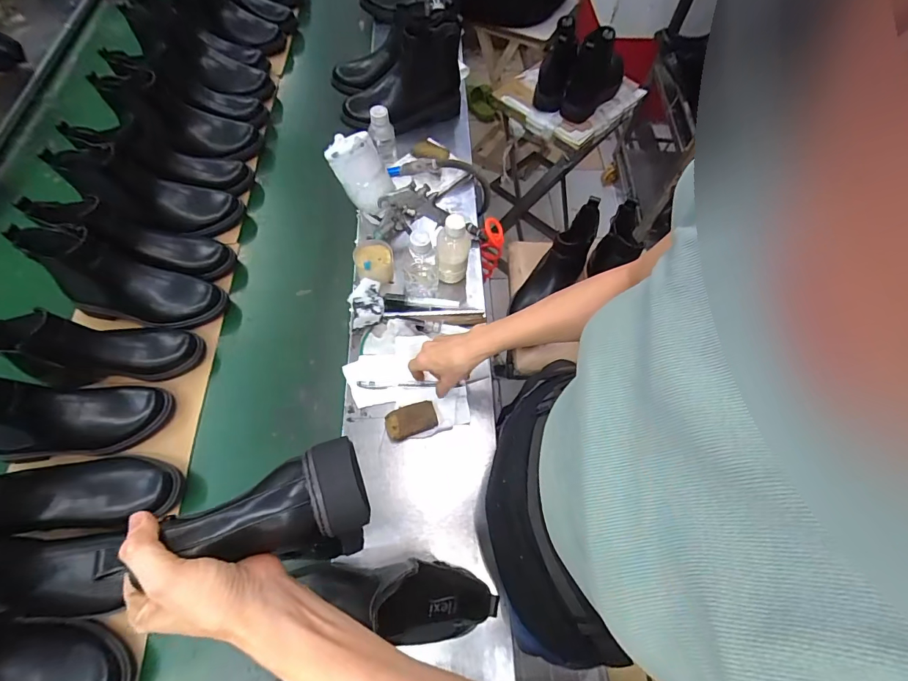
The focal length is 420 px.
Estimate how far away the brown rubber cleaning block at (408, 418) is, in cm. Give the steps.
Edge pixels: (385, 430), (435, 410)
True size ≈ 8.0 cm
Apparent size = sqrt((435 - 385)^2 + (430 - 410)^2) = 54 px
Distance from the camera = focal length * true size / apparent size = 420 * 8.0 / 54 = 62.2 cm
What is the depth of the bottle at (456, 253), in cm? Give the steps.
Edge pixels: (456, 213), (449, 284)
True size ≈ 11.8 cm
Apparent size = sqrt((456 - 449)^2 + (284 - 213)^2) = 71 px
Distance from the camera = focal length * true size / apparent size = 420 * 11.8 / 71 = 69.8 cm
